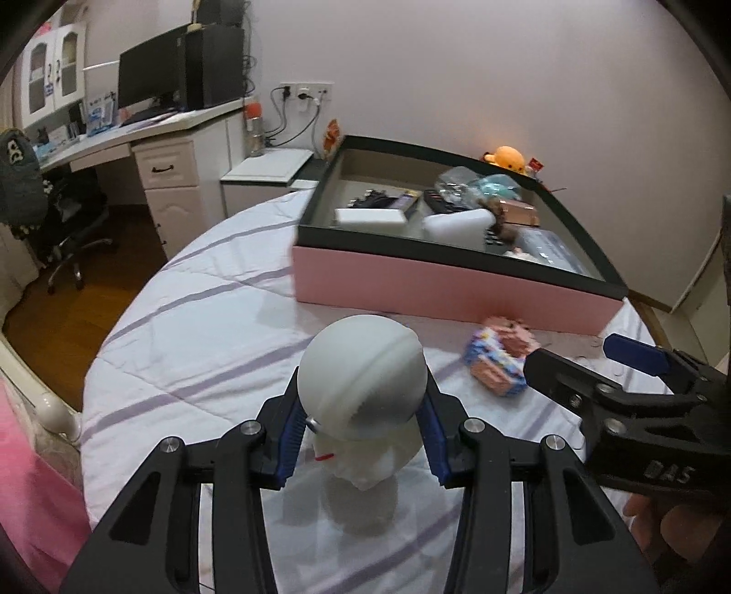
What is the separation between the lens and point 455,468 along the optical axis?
0.063 meters

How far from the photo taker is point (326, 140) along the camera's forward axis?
109.0cm

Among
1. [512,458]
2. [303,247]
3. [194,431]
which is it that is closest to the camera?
[512,458]

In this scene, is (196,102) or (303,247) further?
(196,102)

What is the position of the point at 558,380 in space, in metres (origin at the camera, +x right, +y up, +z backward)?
(0.083, -0.033, -0.092)

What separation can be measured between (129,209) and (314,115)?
1535 mm

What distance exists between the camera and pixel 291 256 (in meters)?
0.166

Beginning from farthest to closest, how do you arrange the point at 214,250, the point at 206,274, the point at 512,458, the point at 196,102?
the point at 196,102, the point at 214,250, the point at 206,274, the point at 512,458

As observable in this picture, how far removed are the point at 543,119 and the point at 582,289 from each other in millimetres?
1357

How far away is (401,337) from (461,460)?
0.044 m

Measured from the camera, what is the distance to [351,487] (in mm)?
112

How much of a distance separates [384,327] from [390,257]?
0.248ft

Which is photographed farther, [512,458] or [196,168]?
[196,168]

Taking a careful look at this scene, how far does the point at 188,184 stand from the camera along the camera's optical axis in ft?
2.693

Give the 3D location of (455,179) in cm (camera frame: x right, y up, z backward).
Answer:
(10.7, 13.3, -27.5)

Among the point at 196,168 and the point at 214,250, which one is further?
the point at 196,168

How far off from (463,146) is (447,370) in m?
1.306

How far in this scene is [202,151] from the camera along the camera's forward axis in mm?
786

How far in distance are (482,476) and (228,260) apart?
8.71 inches

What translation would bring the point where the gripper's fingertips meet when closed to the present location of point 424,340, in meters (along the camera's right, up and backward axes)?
(0.043, 0.009, -0.049)

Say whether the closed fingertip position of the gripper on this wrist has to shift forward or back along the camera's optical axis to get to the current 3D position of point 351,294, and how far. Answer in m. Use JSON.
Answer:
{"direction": "forward", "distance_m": 0.053}

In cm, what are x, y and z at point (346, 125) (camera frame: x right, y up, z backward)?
(-5.3, 80.8, -111.9)

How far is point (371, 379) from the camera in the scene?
0.082 meters

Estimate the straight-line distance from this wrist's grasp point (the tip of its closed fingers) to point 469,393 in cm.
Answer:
7.5

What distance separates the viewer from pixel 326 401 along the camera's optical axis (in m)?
0.084

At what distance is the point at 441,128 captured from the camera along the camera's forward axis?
1074 mm

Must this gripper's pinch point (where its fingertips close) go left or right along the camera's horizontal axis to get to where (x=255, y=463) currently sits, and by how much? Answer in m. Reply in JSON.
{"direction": "left", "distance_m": 0.028}
